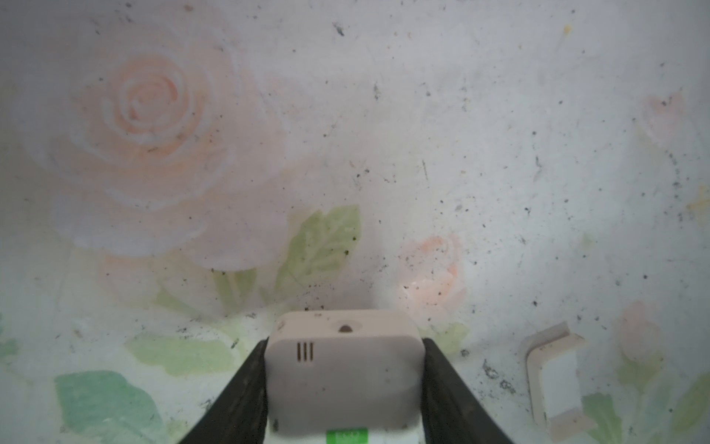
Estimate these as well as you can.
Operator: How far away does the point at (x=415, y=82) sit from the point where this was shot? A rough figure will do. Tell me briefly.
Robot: Maybe 12 cm.
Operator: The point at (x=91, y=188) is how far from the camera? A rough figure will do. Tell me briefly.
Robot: Depth: 10 cm.
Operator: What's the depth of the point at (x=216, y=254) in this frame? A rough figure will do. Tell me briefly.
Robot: Depth: 11 cm.
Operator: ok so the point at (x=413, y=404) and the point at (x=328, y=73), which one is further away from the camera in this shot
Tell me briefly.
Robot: The point at (x=328, y=73) sits farther back.
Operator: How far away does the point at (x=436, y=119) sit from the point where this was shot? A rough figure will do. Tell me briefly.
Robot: Depth: 13 cm.
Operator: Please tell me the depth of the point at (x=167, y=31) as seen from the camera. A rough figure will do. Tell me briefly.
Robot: Around 10 cm.
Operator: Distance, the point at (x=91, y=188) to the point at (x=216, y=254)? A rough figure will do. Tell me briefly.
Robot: approx 6 cm
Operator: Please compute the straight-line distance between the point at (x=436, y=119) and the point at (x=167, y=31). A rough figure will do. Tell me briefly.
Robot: It's about 13 cm.
